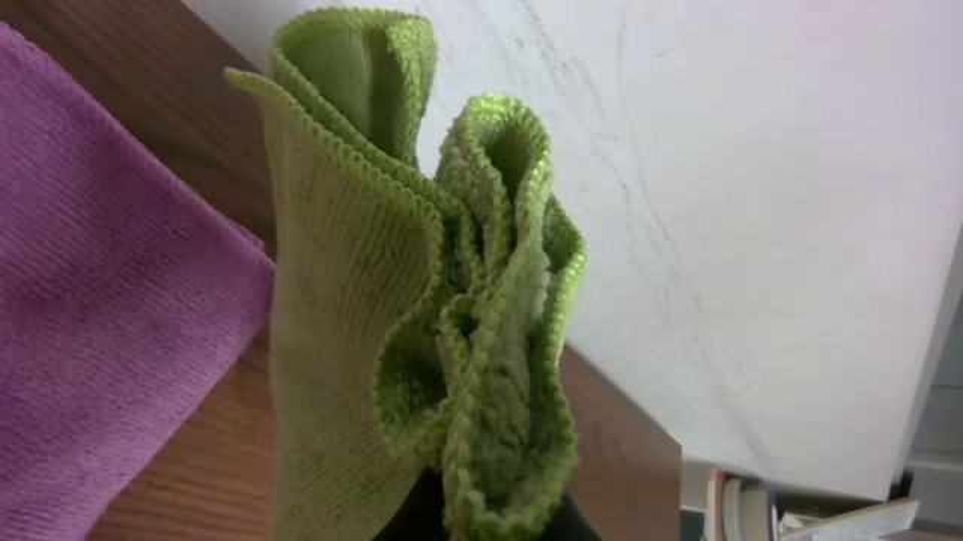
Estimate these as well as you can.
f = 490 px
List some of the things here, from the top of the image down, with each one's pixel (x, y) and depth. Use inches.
- book: [715, 486], 49.5 in
- book: [732, 520], 48.8 in

